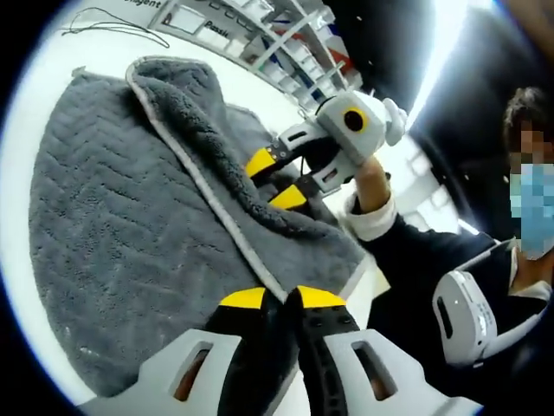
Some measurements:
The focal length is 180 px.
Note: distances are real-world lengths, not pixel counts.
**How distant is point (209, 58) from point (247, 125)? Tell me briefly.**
21.9 inches

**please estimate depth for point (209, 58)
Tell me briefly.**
It's about 20.4 inches away.

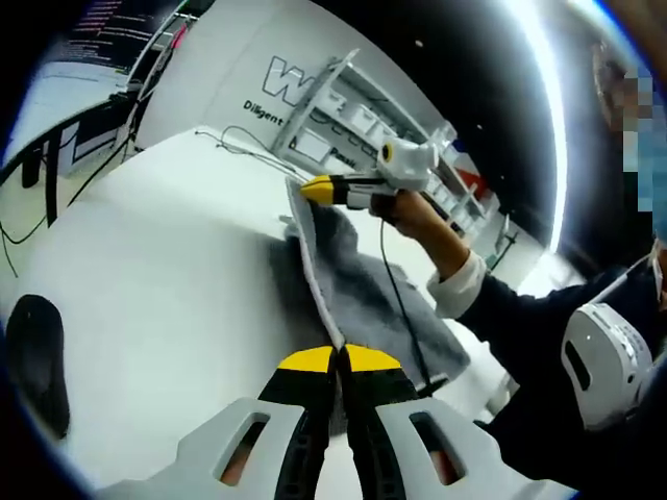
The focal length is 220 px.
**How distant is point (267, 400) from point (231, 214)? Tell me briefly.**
10.2 inches

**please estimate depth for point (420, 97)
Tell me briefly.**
It's about 103.2 inches away.

